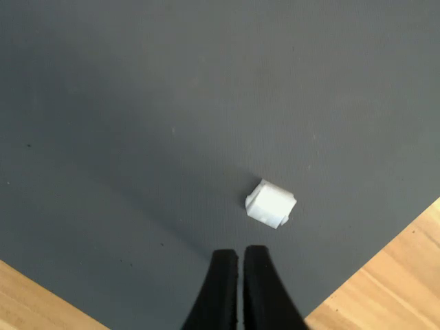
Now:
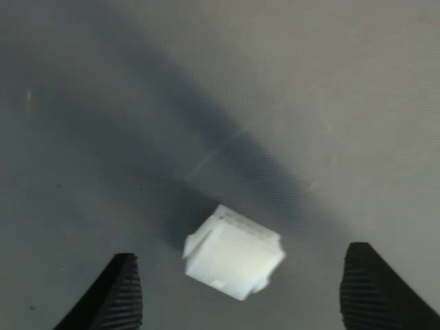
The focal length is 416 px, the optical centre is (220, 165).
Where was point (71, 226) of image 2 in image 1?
[188, 194]
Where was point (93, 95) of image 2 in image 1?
[202, 127]
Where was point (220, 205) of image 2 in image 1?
[262, 179]
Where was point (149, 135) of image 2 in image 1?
[227, 145]
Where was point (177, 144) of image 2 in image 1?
[240, 149]
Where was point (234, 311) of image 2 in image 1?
[271, 239]
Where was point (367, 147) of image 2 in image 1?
[334, 145]
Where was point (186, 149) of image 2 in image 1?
[245, 151]
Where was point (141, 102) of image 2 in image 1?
[223, 129]
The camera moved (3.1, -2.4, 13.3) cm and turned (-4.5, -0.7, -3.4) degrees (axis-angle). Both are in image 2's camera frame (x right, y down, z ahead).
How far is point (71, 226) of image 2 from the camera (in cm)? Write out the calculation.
Same point in image 1: (188, 194)
Lens distortion: small
Corrected for the turn = (188, 194) rotated by (4.5, 0.7, 3.4) degrees = (192, 159)
Shift in x = 192 − 71 = 121 px
Pixels from centre = 192 − 220 = -28 px
Depth = (focal length × move right − pixels from centre × move ahead) / shift = (416 × 3.1 − (-28) × 13.3) / 121 = (1289.6 − (-372.4)) / 121 = 1662 / 121 = 13.7 cm
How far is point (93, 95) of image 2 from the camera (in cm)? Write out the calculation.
Same point in image 1: (202, 127)
Lens distortion: small
Corrected for the turn = (202, 127) rotated by (4.5, 0.7, 3.4) degrees = (210, 93)
Shift in x = 210 − 93 = 117 px
Pixels from centre = 210 − 220 = -10 px
Depth = (focal length × move right − pixels from centre × move ahead) / shift = (416 × 3.1 − (-10) × 13.3) / 117 = (1289.6 − (-133)) / 117 = 1422.6 / 117 = 12.2 cm
